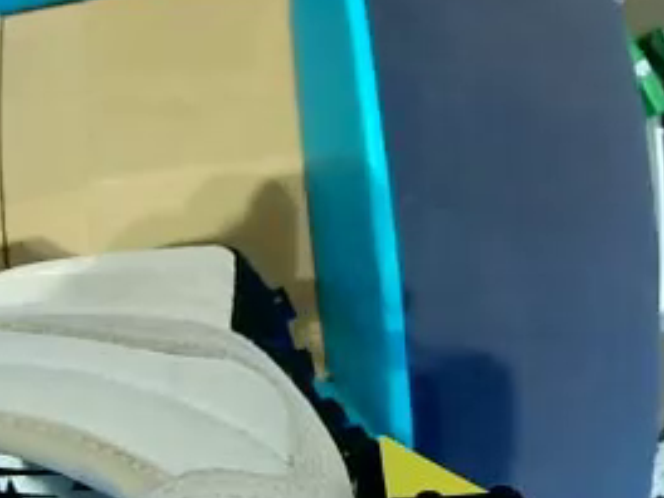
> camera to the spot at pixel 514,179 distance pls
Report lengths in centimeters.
That's 39.3 centimeters.
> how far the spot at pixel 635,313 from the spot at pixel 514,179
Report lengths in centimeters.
Close to 17.5 centimeters.
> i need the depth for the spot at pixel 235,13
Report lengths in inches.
That's 13.3 inches.
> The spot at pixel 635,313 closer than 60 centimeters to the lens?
yes
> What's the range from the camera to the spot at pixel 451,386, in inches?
Estimated at 15.0 inches.
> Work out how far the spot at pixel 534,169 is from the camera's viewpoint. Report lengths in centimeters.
The camera is 39.7 centimeters from the spot at pixel 534,169.
